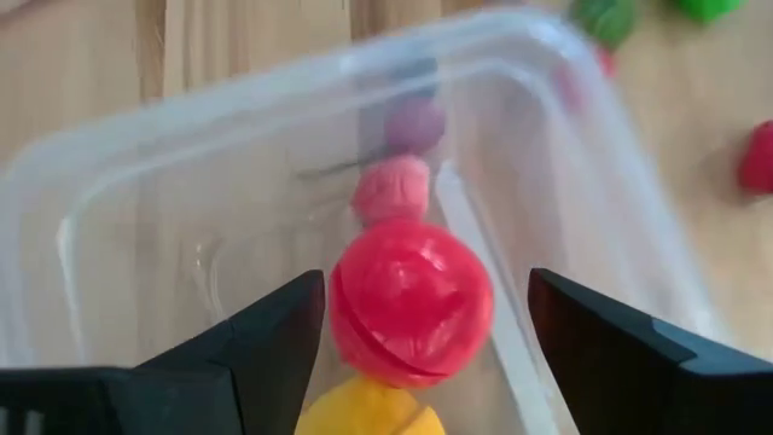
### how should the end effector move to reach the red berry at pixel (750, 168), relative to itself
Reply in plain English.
To get to the red berry at pixel (750, 168): 0.145 m right, 0.017 m up and 0.071 m forward.

